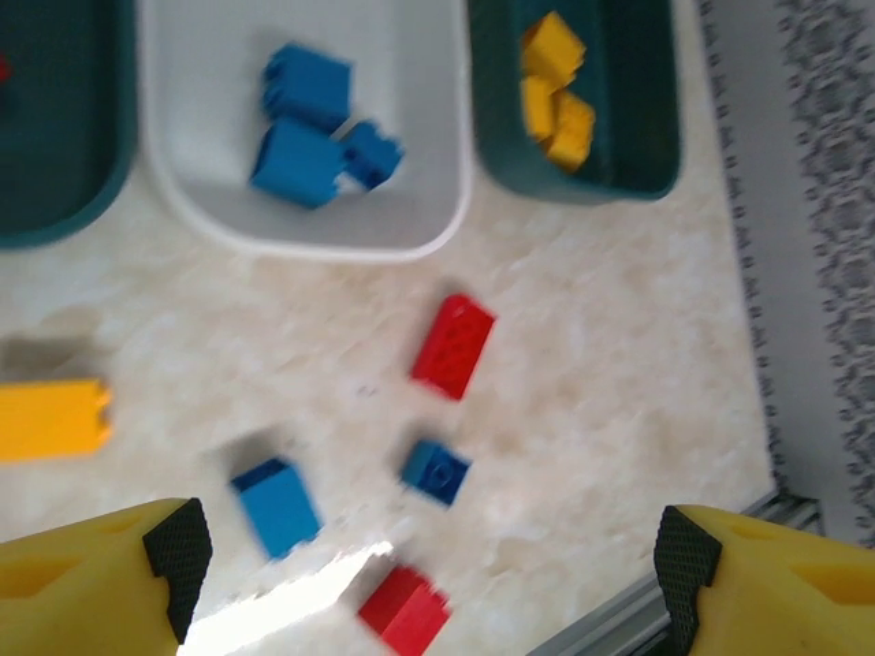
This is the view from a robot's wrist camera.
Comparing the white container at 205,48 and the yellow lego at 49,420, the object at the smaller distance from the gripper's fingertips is the yellow lego.
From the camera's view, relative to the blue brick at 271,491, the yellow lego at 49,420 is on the left.
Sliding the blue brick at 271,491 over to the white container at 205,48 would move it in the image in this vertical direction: up.
